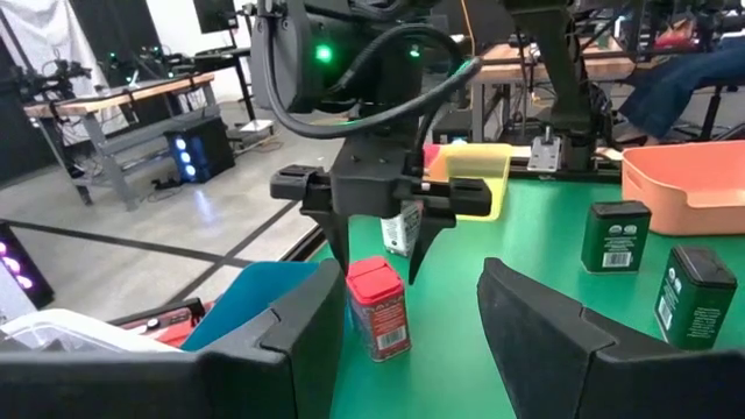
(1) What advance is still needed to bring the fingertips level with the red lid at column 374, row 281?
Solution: About 8.7 in along the axis.
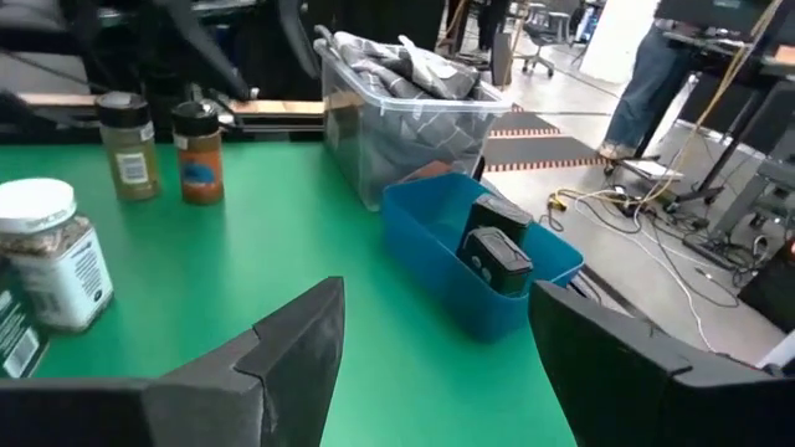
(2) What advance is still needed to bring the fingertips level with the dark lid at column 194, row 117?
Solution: About 12.5 in along the axis.
